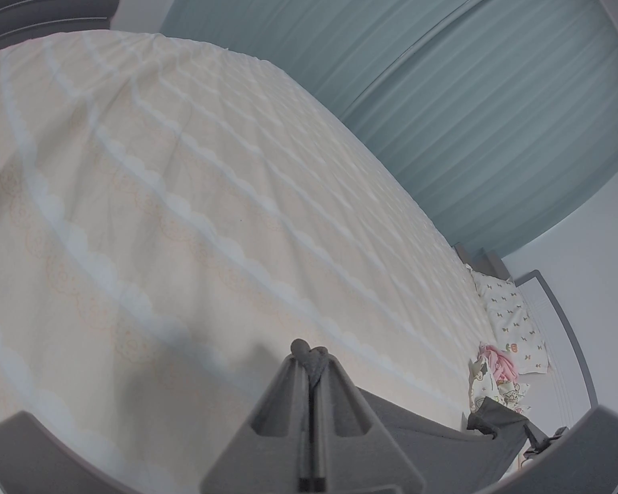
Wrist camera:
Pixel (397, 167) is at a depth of one hundred twenty-one centimetres.
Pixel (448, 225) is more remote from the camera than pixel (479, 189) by twenty-two centimetres.
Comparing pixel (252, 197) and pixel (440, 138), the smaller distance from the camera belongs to pixel (252, 197).
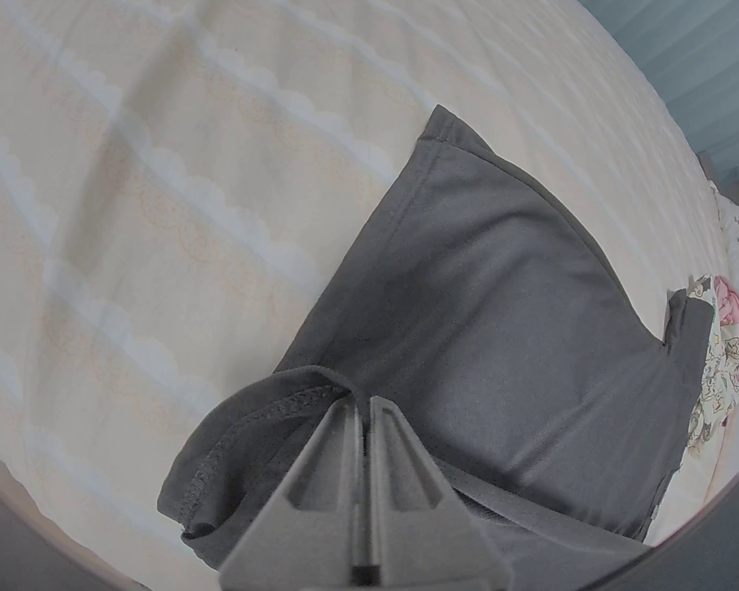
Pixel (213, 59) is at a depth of twelve centimetres.
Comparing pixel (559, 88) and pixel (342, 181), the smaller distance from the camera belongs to pixel (342, 181).
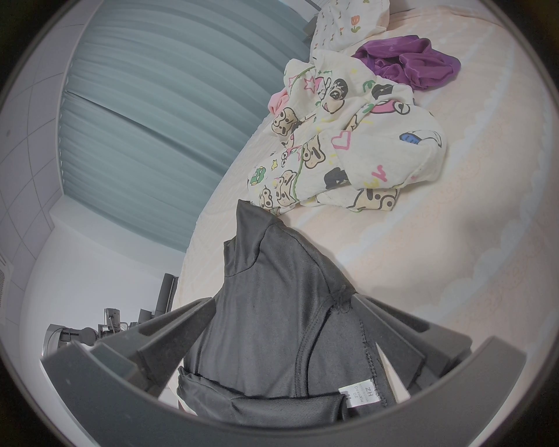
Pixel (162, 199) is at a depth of one hundred fifty-eight centimetres.
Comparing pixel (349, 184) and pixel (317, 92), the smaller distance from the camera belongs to pixel (349, 184).
